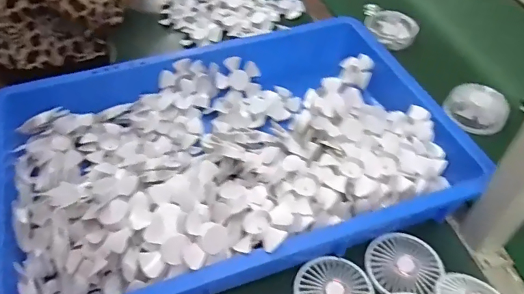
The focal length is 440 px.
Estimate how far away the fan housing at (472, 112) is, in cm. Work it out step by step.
Endpoints: (442, 107), (509, 107)
Physical span ≈ 10.7 cm
Span in the image = 509 − 442 = 67 px
Distance = focal length × physical span ÷ span in the image = 440 × 10.7 ÷ 67 = 70.3 cm
